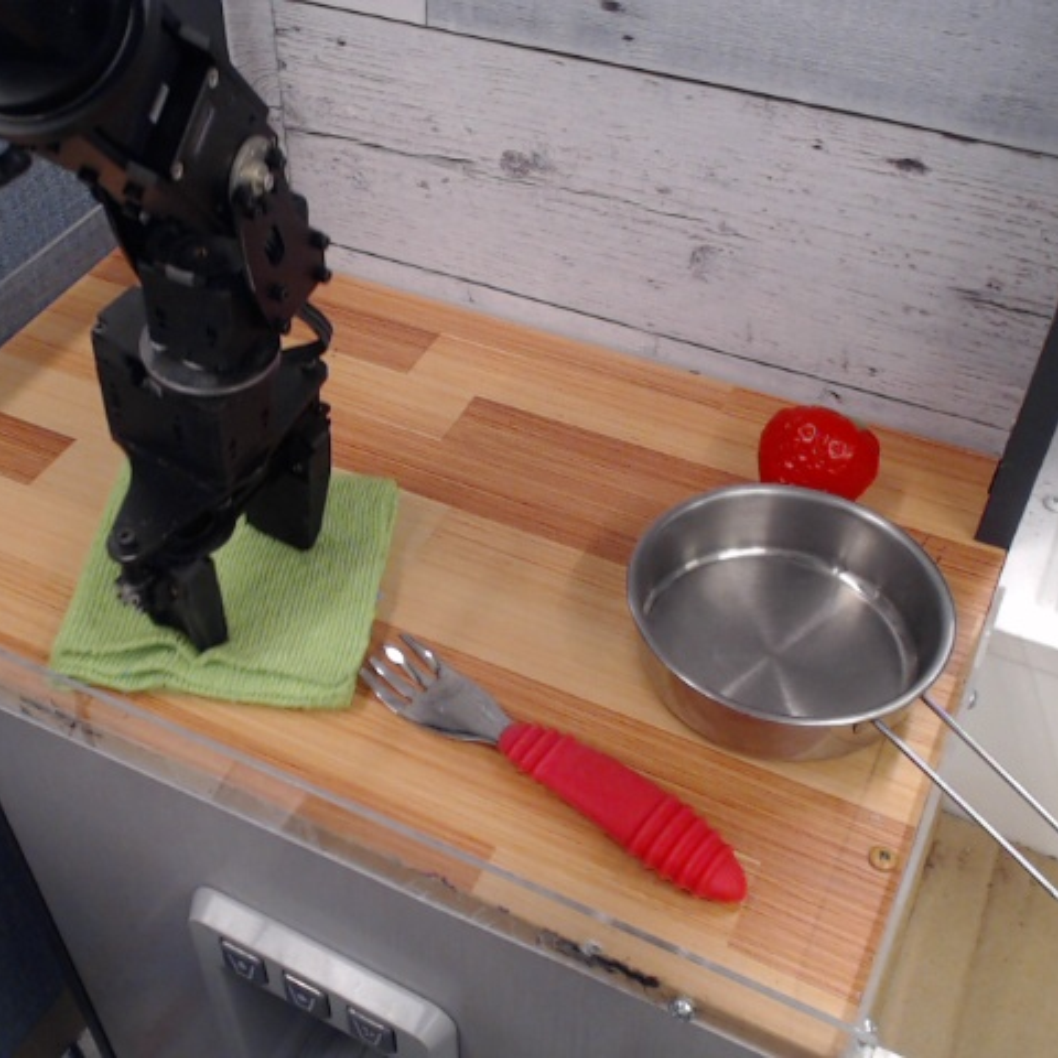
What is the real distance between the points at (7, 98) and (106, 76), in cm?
1.9
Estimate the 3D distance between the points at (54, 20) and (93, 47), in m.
0.015
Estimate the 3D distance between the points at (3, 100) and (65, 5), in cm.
2.6
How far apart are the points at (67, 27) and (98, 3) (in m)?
0.013
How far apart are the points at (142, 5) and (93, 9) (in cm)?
0.9
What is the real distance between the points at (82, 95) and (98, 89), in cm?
0.3
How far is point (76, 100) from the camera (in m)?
0.254
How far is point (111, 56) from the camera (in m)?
0.249
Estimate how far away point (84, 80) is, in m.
0.250
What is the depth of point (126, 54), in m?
0.253
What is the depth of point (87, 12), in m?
0.245
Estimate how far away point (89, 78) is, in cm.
25.1
